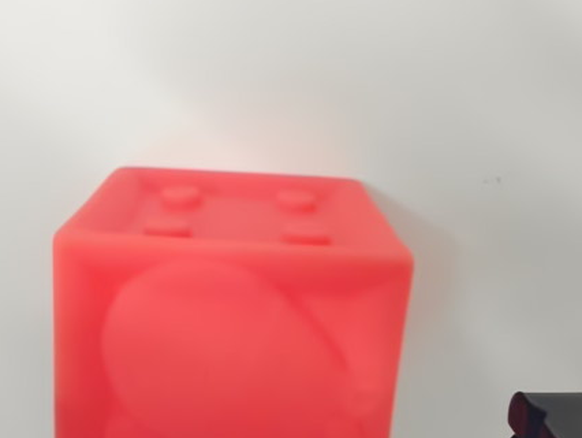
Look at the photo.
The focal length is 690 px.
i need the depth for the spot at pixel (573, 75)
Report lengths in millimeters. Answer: Around 153 mm
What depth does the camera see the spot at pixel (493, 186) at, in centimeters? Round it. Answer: Around 16 cm
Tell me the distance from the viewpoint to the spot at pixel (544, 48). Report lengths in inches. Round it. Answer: Around 6 in
